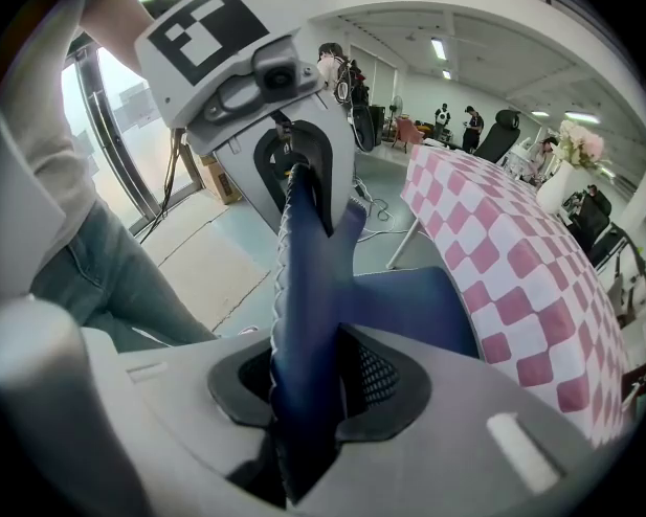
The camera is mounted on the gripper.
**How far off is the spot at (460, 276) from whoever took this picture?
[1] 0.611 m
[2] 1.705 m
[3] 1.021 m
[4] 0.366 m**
4

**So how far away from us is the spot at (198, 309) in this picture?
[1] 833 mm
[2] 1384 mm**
1

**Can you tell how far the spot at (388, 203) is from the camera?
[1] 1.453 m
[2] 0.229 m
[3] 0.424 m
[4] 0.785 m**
1

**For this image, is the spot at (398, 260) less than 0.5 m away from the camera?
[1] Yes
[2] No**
2

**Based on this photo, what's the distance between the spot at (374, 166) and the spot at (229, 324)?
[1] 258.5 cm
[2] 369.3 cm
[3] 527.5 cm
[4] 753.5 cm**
1

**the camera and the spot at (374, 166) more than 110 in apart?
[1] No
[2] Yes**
1

